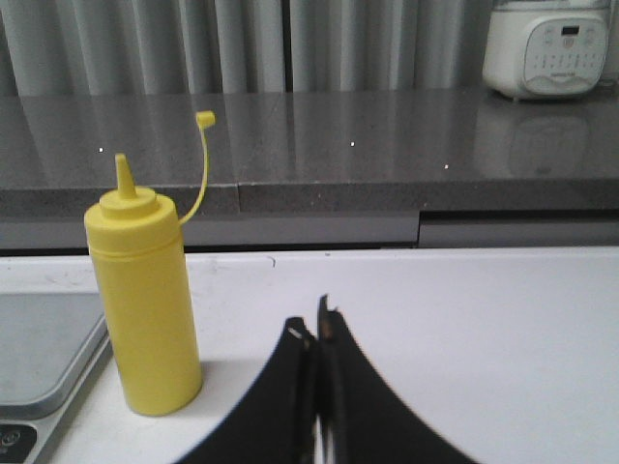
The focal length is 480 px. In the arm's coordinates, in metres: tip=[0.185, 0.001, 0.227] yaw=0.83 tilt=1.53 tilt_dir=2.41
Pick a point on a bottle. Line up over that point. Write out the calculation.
Bottle: pixel (133, 232)
Going straight down, the gripper lands: below the picture
Gap right in the picture ≈ -0.124 m
Gap up in the picture ≈ 0.193 m
Picture right, in the arm's axes = (cos(yaw), sin(yaw)) = (cos(0.83), sin(0.83)) = (0.675, 0.738)
Picture up, in the arm's axes = (-sin(yaw), cos(yaw)) = (-0.738, 0.675)
Move = gap right × picture right + gap up × picture up = -0.124 × (0.675, 0.738) + 0.193 × (-0.738, 0.675) = (-0.226, 0.039) m
Target = tip + move = (0.185, 0.001) + (-0.226, 0.039) = (-0.041, 0.040) m
Distance to move = √((-0.226)² + 0.039²) = 0.229 m
Already lined up (within 0.02 m)? 0.229 ≥ 0.02, so no
